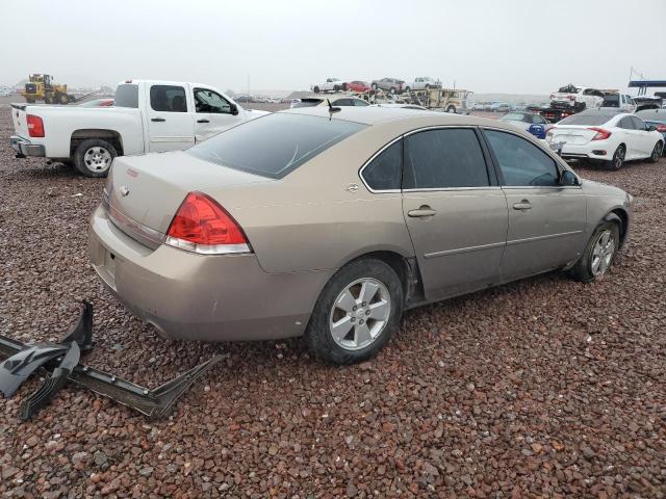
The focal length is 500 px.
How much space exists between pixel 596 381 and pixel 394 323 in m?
1.29

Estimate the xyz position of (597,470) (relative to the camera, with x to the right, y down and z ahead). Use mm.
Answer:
(1248, 1042, 2377)

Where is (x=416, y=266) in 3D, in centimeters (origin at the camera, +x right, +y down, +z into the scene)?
(53, 11, 321)

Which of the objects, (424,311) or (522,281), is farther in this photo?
(522,281)

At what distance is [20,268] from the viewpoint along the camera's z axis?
454 cm

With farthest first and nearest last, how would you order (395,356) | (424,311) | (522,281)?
1. (522,281)
2. (424,311)
3. (395,356)

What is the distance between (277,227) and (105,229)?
3.97 ft

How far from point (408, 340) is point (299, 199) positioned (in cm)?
140

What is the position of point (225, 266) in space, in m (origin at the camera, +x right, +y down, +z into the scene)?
(-0.53, 0.08, 2.46)

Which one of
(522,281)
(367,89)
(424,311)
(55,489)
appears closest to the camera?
(55,489)

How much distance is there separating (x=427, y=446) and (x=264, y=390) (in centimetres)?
95

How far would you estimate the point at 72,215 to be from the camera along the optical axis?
656cm

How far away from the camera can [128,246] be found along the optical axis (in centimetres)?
276

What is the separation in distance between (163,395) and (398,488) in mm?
1233

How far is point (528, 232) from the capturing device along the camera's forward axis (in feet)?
12.6

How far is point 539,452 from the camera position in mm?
2473

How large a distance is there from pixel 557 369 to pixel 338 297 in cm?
154

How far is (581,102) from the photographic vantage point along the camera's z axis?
100 ft

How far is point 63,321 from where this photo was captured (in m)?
3.56

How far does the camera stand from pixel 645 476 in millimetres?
2346

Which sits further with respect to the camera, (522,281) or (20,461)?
(522,281)

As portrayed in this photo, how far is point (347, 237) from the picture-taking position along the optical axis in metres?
2.78

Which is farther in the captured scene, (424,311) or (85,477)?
(424,311)
